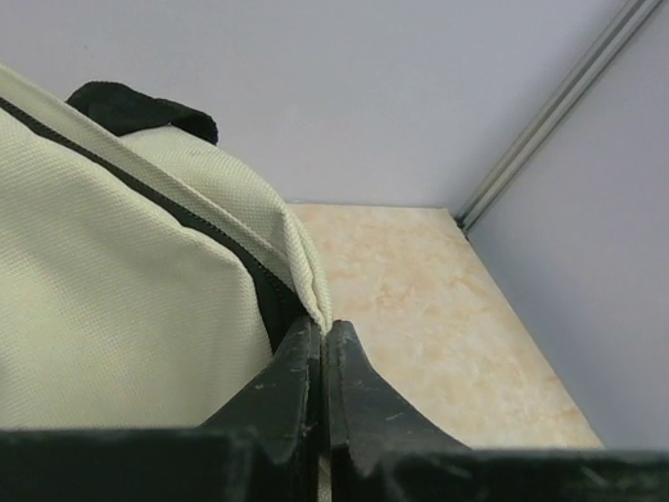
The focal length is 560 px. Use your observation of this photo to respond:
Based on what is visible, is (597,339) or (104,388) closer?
(104,388)

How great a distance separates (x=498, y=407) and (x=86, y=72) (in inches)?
23.63

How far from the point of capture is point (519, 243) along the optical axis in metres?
0.915

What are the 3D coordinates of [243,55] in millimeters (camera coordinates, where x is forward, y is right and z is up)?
(581, -96, 203)

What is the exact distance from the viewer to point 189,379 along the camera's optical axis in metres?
0.153

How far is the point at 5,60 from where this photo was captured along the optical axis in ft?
1.605

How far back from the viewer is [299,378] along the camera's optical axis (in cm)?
9.9

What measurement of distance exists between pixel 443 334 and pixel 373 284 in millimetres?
115

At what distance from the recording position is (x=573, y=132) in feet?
2.738

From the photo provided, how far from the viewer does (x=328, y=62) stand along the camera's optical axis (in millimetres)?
631

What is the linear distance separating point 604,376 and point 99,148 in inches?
32.20

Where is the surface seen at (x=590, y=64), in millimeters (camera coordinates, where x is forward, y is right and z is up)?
(787, 359, 261)

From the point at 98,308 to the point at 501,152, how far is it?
834mm

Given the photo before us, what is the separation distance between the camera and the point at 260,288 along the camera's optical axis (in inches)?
5.69

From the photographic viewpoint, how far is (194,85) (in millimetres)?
586

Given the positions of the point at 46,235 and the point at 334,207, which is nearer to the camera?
the point at 46,235

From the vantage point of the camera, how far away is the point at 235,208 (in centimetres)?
14.8

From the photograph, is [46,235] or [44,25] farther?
[44,25]

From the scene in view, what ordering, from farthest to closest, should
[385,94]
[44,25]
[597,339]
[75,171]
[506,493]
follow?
[597,339] > [385,94] > [44,25] > [75,171] > [506,493]

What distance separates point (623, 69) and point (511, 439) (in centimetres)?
52.1

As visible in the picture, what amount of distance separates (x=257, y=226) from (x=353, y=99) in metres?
0.573

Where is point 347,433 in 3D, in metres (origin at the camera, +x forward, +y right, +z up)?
(0.074, 0.002, -0.025)

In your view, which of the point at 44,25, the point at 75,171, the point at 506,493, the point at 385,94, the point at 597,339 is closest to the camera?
the point at 506,493
